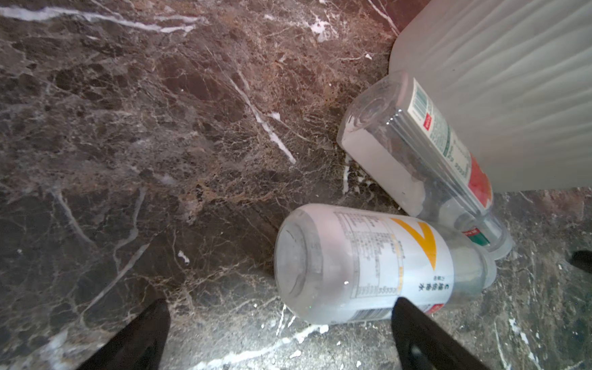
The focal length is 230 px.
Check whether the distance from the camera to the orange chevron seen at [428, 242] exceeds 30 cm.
no

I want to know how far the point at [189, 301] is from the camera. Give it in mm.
approx. 145 mm

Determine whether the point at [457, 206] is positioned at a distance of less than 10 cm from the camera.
no

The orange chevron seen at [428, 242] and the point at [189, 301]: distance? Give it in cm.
approx. 15.9 cm

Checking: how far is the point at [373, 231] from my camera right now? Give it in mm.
approx. 138 mm

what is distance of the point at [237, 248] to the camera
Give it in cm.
approx. 16.4 cm

